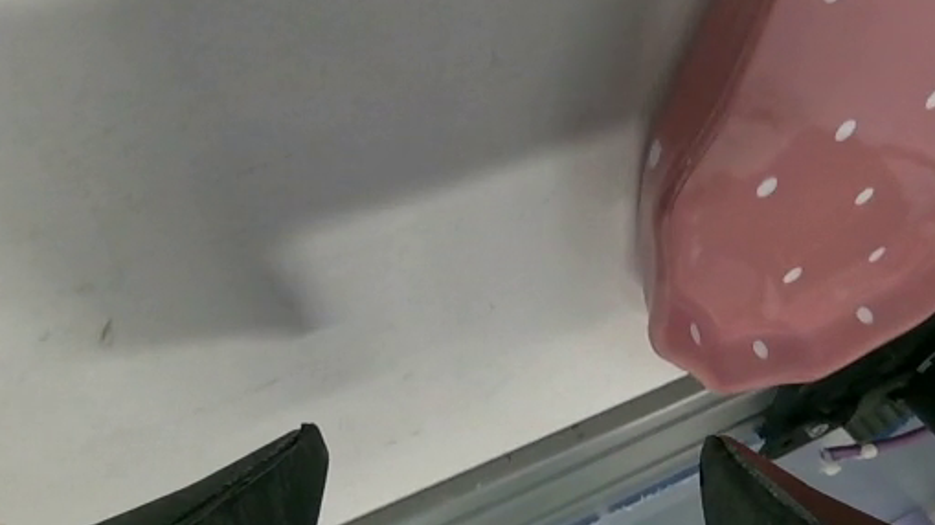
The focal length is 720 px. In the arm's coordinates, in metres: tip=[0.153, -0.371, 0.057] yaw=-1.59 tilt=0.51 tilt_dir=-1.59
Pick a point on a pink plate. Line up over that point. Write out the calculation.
Pink plate: at (899, 89)
Spot straight below the gripper: (423, 302)
Error right in the picture ≈ 0.131 m
Error up in the picture ≈ 0.029 m
Picture right, in the arm's axes = (cos(yaw), sin(yaw)) = (cos(-1.59), sin(-1.59)) = (-0.019, -1.000)
Picture up, in the arm's axes = (-sin(yaw), cos(yaw)) = (1.000, -0.019)
Move = error right × picture right + error up × picture up = 0.131 × (-0.019, -1.000) + 0.029 × (1.000, -0.019) = (0.027, -0.132) m
Target = tip + move = (0.153, -0.371) + (0.027, -0.132) = (0.180, -0.503) m
Distance to move = √(0.027² + (-0.132)²) = 0.135 m
Lined up already (within 0.02 m)? 0.135 ≥ 0.02, so no
